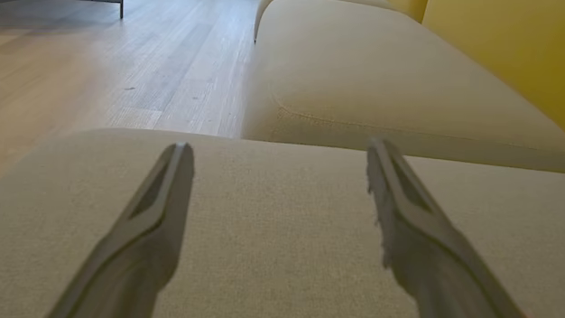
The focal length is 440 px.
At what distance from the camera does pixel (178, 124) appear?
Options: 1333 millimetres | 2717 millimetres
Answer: 1333 millimetres
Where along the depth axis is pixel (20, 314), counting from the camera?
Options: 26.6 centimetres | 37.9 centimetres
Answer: 26.6 centimetres
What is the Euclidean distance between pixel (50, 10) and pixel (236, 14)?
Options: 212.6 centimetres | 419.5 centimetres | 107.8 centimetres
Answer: 107.8 centimetres
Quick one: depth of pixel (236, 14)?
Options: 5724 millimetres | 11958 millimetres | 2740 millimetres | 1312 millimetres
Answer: 2740 millimetres
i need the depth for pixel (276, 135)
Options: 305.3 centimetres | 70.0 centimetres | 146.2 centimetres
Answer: 70.0 centimetres
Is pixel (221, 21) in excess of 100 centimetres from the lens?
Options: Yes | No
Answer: Yes
